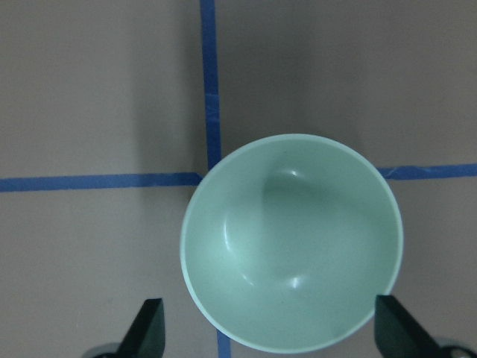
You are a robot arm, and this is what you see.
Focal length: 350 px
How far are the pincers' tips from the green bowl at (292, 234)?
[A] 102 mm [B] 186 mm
[A] 102 mm
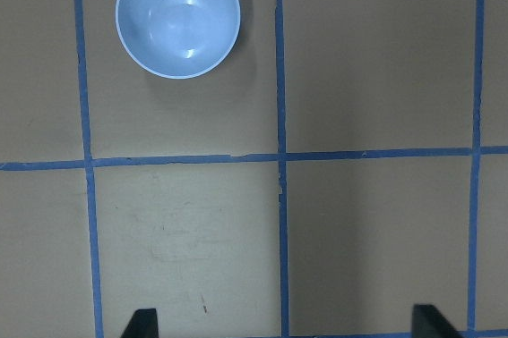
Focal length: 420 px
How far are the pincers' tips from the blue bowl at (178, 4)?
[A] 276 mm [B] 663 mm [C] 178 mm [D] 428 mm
[D] 428 mm
